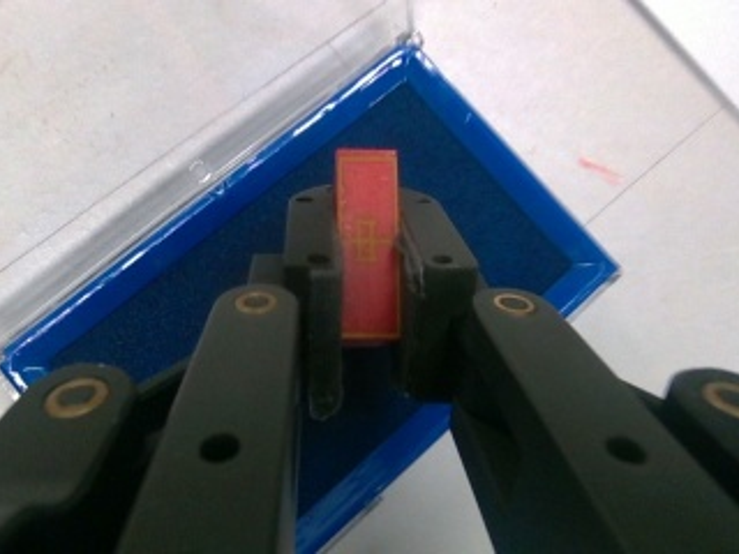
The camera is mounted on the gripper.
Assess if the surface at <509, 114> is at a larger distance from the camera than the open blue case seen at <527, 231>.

Yes

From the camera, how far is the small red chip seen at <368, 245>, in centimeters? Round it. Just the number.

10

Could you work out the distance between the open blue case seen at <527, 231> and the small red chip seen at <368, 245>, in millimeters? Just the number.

53

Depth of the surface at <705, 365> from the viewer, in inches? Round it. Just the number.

6

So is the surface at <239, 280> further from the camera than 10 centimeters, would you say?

Yes

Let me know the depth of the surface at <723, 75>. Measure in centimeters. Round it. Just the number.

17

